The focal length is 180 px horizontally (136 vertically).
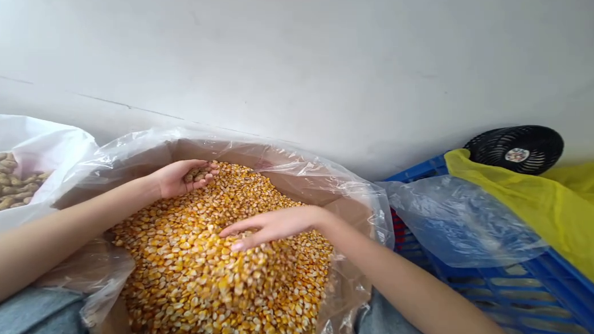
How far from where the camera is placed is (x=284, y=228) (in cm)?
20.6

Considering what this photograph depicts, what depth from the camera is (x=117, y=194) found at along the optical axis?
0.540 ft

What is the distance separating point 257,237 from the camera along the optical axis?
0.199 meters

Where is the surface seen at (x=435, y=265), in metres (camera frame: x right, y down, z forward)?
(0.262, 0.259, 0.408)

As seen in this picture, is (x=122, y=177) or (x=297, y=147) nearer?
(x=122, y=177)

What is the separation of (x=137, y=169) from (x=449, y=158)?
1.752ft

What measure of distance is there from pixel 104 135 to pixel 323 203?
0.552 metres

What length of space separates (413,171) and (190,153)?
517 mm

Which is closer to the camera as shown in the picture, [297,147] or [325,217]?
[325,217]

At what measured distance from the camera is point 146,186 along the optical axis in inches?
7.66

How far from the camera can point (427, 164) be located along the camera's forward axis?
0.493 m

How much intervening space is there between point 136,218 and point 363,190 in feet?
1.359

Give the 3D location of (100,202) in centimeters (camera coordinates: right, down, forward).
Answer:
(-21.5, 5.1, 15.0)

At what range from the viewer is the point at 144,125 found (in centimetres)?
31.5

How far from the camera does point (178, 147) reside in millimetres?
277

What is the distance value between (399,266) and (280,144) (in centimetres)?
31.1

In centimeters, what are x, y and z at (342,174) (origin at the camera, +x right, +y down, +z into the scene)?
(9.1, 2.3, 41.5)

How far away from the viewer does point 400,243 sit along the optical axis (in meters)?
0.474

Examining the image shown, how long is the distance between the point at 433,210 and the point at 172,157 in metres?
0.514

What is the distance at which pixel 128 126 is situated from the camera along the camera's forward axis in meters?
0.313
